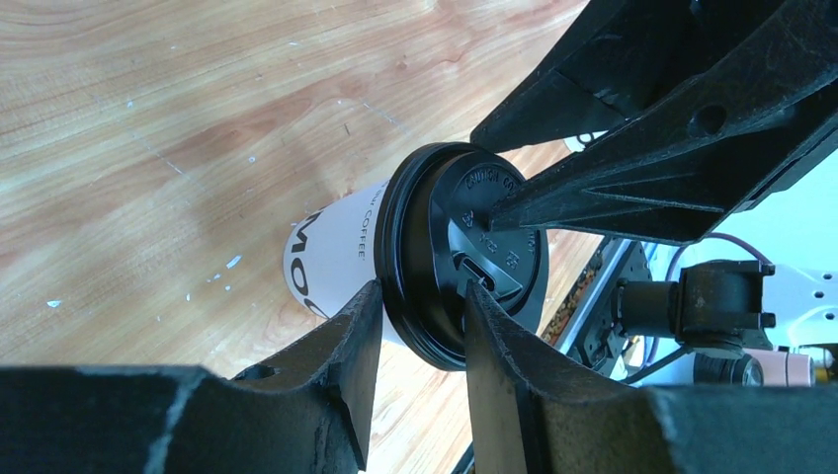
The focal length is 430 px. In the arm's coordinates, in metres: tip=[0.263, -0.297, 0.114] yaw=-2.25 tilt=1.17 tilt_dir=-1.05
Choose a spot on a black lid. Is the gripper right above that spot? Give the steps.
Black lid: at (438, 249)
Going straight down, the gripper lands at: (422, 291)
Gap right in the picture ≈ -0.001 m
Gap up in the picture ≈ 0.014 m
Picture right, in the arm's axes = (cos(yaw), sin(yaw)) = (cos(-2.25), sin(-2.25)) = (-0.628, -0.778)
Picture up, in the arm's axes = (-sin(yaw), cos(yaw)) = (0.778, -0.628)
Move = gap right × picture right + gap up × picture up = -0.001 × (-0.628, -0.778) + 0.014 × (0.778, -0.628) = (0.012, -0.008) m
Goal = tip + move = (0.263, -0.297) + (0.012, -0.008) = (0.275, -0.305) m
Length of the move = √(0.012² + (-0.008)²) = 0.014 m
Lined up (within 0.02 m)? 0.014 < 0.02, so yes
